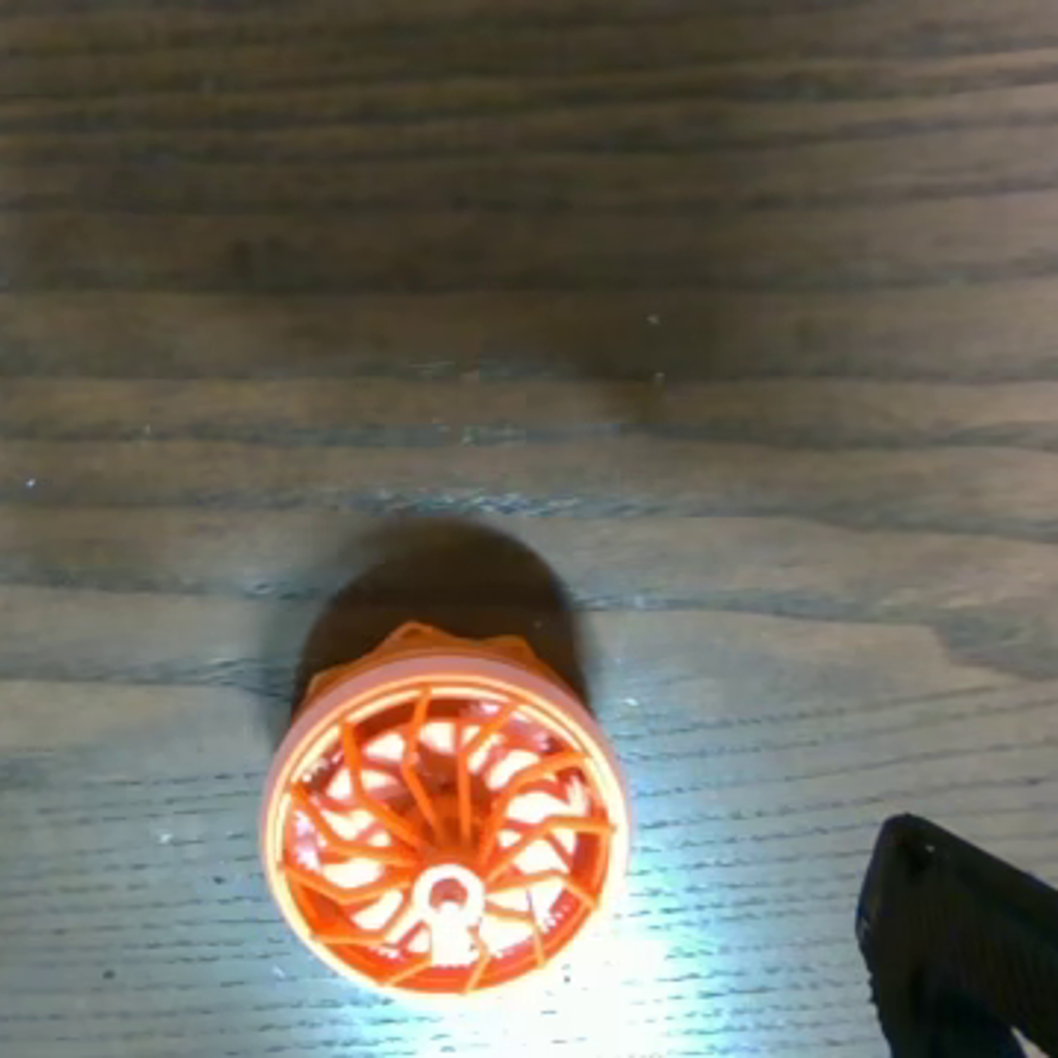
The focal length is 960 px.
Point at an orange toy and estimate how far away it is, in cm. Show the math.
Location: (448, 821)
Endpoints: (280, 907), (593, 727)
Apparent size = √((593 − 280)² + (907 − 727)²) = 361 px
True size ≈ 5.0 cm
Distance = focal length × true size ÷ apparent size = 960 × 5.0 ÷ 361 = 13.3 cm
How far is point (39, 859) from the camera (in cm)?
15.7
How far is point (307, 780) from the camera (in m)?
0.13
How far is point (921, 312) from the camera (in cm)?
13.8
